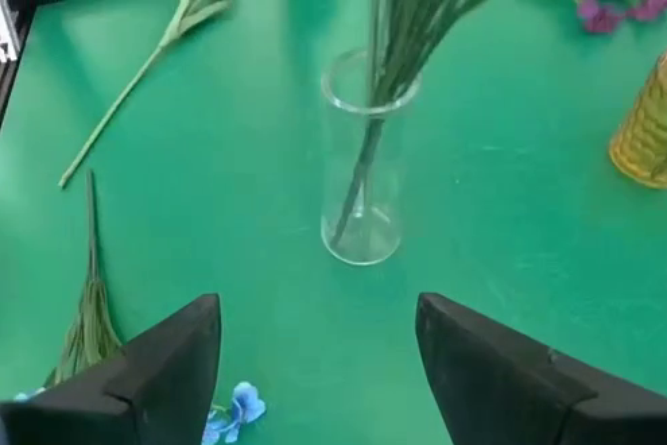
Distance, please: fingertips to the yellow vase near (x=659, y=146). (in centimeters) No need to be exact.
32

